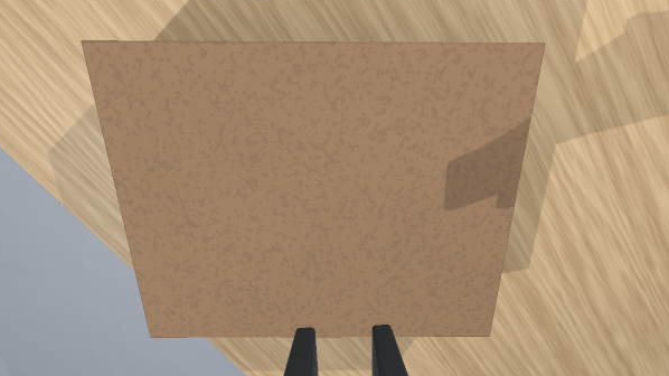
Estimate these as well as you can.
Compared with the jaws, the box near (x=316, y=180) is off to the left.
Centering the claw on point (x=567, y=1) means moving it fourteen centimetres to the right and twelve centimetres up.
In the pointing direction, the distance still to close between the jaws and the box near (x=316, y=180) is ten centimetres.
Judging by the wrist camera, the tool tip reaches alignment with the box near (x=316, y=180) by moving up.
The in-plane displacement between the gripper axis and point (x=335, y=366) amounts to zero centimetres to the left and fifteen centimetres down.
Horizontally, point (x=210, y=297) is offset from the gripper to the left.
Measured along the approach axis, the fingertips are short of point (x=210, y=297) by ten centimetres.
